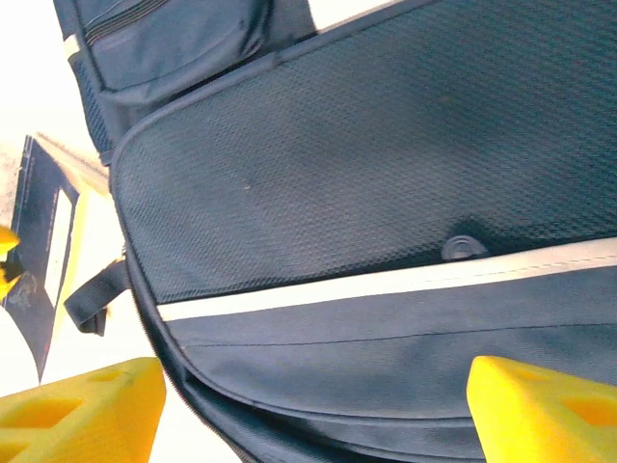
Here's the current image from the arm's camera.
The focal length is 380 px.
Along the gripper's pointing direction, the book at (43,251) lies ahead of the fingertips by 24.5 centimetres.
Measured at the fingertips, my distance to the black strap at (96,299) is 27.6 centimetres.
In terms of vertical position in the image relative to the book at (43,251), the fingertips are further down.
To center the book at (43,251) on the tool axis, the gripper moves 25.8 centimetres to the left and 10.0 centimetres down.
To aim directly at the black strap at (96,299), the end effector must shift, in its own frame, down.
